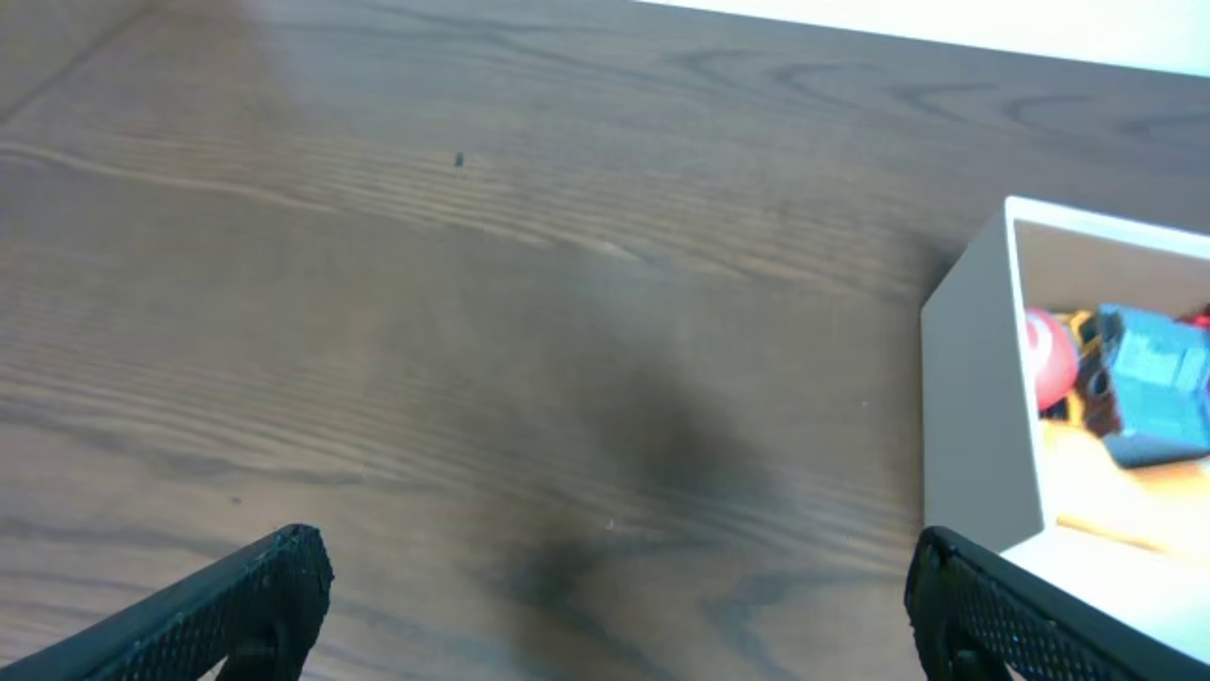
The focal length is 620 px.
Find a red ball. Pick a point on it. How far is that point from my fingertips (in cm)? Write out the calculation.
Where the fingertips would meet: pixel (603, 558), depth ≈ 9.5 cm
Red ball: pixel (1052, 343), depth ≈ 31.0 cm
Ahead = object depth - fingertip depth = 31.0 - 9.5 = 21.5 cm
Right of the fingertips ≈ 22.7 cm
Down from the fingertips ≈ -3.3 cm
Straight-line distance = √(ahead² + right² + down²) = √(21.5² + 22.7² + (-3.3)²) = 31.4 cm
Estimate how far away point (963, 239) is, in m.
0.443
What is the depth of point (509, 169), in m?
0.467
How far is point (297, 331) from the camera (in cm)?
37.8
